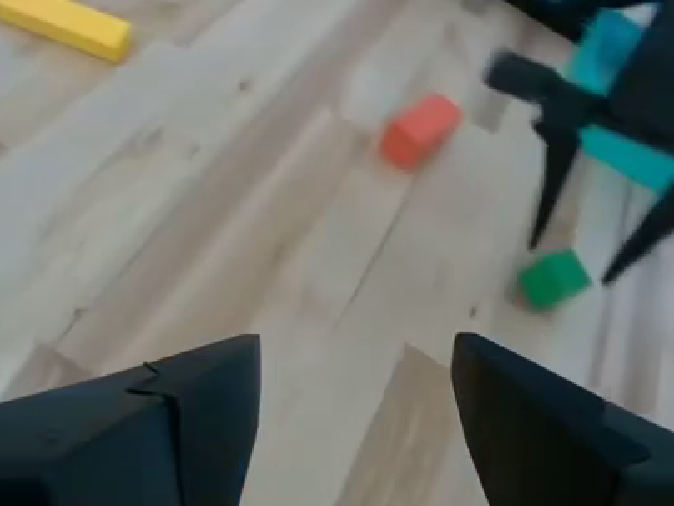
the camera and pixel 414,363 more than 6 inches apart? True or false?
true
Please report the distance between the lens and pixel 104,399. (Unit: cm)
about 6.3 centimetres
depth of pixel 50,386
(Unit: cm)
about 25.4 centimetres
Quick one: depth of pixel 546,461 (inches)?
about 2.9 inches
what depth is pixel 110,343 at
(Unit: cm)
about 27.5 centimetres
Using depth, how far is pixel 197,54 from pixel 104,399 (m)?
about 0.388 metres
